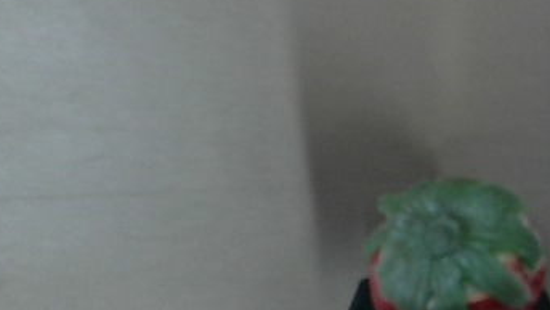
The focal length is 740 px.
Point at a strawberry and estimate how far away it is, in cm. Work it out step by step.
Location: (456, 270)
Edge pixels: (370, 274), (543, 266)
Span in pixels = sqrt((543 - 370)^2 + (274 - 266)^2) = 173 px
Real span: about 3.1 cm
Distance = focal length * real span / span in pixels = 740 * 3.1 / 173 = 13.3 cm
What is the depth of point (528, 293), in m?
0.132
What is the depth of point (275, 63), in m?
0.143
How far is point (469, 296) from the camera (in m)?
0.128
